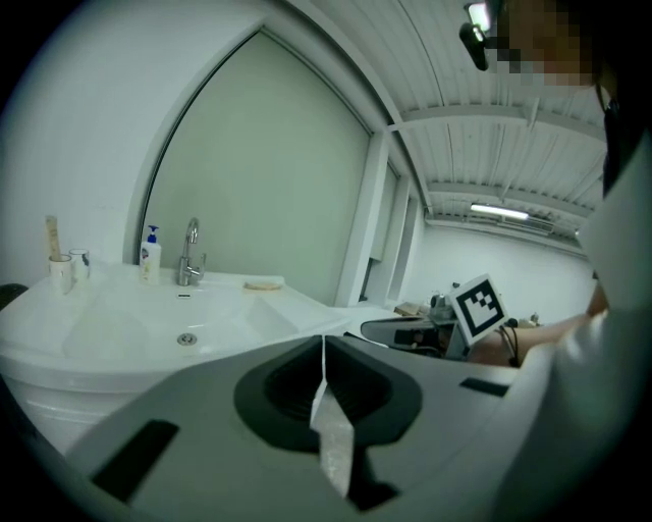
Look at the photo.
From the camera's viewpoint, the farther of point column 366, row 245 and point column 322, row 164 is point column 366, row 245.
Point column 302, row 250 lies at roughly 1.139 m from the camera.
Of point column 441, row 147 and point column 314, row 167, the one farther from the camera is point column 441, row 147.
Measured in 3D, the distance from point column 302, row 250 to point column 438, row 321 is 1.038 m.
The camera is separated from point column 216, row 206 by 0.658 m.
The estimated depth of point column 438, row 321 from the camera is 0.162 m.
